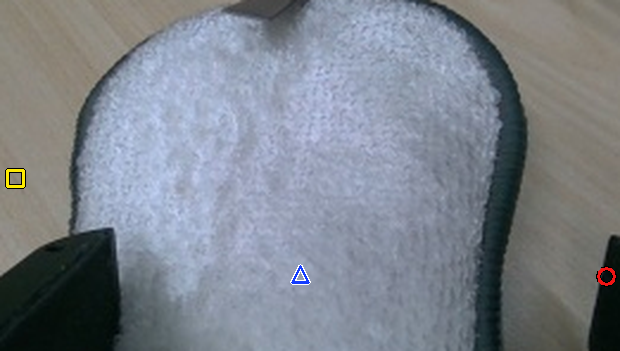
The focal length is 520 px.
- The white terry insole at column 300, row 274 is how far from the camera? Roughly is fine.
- 10 cm.
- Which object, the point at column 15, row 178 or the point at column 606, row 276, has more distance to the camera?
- The point at column 15, row 178.
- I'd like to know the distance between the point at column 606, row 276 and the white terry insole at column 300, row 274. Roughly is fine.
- 5 cm.
